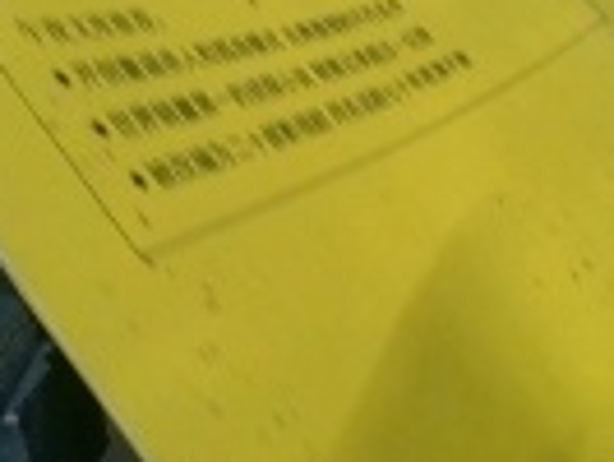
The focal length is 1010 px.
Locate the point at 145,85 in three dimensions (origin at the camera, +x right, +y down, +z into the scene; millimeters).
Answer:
(-17, -16, 107)

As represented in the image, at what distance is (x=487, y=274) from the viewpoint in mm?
135

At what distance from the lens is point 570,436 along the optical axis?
107mm

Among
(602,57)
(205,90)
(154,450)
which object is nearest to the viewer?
(154,450)

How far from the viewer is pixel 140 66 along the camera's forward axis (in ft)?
0.361

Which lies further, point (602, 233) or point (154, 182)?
point (602, 233)

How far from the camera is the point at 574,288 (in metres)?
0.140

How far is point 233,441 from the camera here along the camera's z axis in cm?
8.5

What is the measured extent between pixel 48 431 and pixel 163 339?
13 millimetres

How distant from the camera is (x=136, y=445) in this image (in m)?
0.079

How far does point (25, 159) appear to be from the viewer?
0.091m

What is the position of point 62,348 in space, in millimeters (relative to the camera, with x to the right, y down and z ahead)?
(-20, 10, 82)

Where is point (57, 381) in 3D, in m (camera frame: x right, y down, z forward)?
(-0.021, 0.012, 0.082)

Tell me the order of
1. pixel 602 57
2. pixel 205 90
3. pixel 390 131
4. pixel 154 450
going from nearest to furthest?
1. pixel 154 450
2. pixel 205 90
3. pixel 390 131
4. pixel 602 57

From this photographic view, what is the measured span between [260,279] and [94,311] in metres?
0.018

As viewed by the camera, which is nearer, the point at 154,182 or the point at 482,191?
the point at 154,182

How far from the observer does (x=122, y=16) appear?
115 mm

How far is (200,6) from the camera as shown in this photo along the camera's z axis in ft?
0.434

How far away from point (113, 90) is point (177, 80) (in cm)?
1.1

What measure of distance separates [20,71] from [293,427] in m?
0.043

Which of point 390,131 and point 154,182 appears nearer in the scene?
point 154,182

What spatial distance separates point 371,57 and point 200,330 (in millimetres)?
72

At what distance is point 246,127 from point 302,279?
0.078 ft
